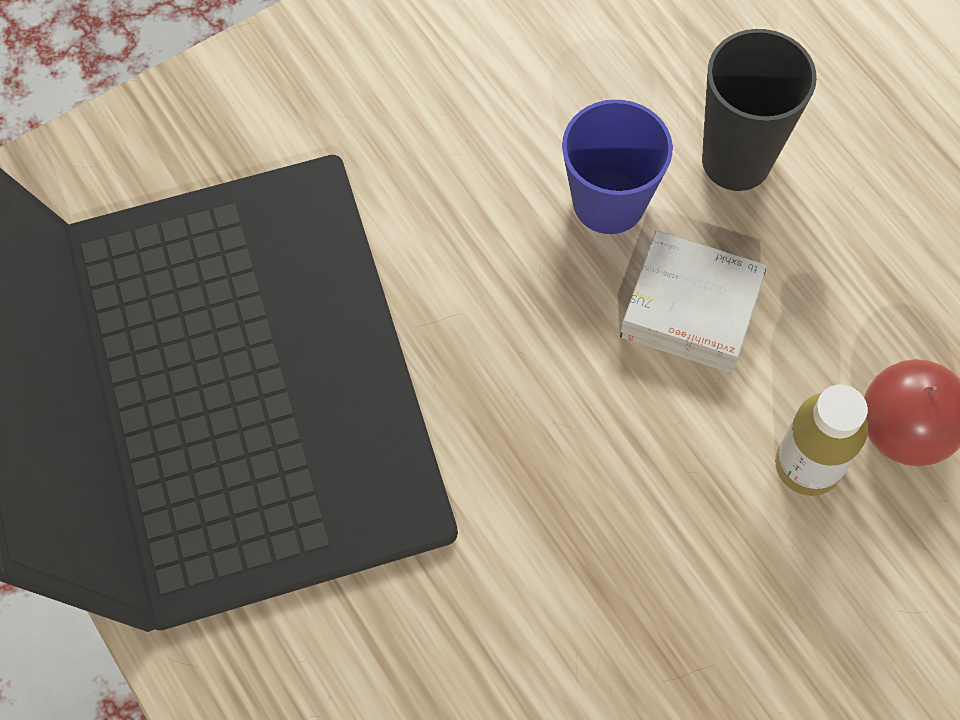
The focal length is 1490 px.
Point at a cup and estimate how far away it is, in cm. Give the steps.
Position in the image: (615, 162)
Opposite edges: (580, 220), (638, 104)
Span in the image = sqrt((638 - 580)^2 + (220 - 104)^2) = 130 px
Real span: about 9.1 cm
Distance from the camera = focal length * real span / span in the image = 1490 * 9.1 / 130 = 104.3 cm
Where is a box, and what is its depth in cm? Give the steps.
Position in the image: (693, 301)
Opposite edges: (637, 283), (750, 319)
Span in the image = sqrt((750 - 637)^2 + (319 - 283)^2) = 119 px
Real span: about 8.0 cm
Distance from the camera = focal length * real span / span in the image = 1490 * 8.0 / 119 = 100.2 cm
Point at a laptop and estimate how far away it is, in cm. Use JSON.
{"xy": [204, 401], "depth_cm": 99.9}
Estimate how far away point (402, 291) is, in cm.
104.4
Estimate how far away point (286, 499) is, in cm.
97.1
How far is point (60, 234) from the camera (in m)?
1.030
